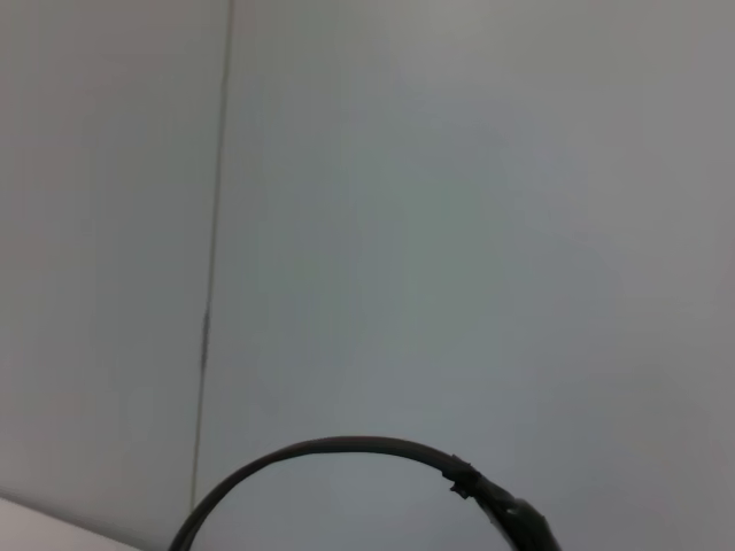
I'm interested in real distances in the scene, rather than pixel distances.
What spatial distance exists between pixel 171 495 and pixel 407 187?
0.338 meters

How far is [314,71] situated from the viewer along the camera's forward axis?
1.712 feet

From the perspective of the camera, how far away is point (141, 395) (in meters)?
0.616

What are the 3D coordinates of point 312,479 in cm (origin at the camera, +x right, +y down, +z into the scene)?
(-4.7, 15.2, 52.6)

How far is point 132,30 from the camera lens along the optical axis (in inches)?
24.31

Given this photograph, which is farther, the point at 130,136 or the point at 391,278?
the point at 130,136

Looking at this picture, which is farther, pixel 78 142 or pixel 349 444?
pixel 78 142

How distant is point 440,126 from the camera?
18.41 inches

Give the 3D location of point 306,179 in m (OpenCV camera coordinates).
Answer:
(-0.052, -0.074, 0.526)

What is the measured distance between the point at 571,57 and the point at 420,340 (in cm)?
20.3

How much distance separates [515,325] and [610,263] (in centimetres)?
7.0

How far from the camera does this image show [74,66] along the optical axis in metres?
0.655

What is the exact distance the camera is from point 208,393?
0.578 meters

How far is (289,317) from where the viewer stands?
537 millimetres

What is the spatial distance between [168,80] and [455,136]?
0.277m

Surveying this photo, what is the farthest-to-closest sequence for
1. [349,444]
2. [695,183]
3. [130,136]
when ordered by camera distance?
[130,136]
[349,444]
[695,183]

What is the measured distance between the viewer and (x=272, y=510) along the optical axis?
21.47 inches

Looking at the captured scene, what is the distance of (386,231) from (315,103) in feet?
0.378

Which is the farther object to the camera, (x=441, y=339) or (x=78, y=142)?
(x=78, y=142)

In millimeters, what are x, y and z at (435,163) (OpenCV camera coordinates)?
(41, -77, 470)

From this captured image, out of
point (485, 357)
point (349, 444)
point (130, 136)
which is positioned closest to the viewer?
point (485, 357)

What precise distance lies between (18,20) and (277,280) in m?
0.406

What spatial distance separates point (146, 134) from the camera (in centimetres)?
61.0
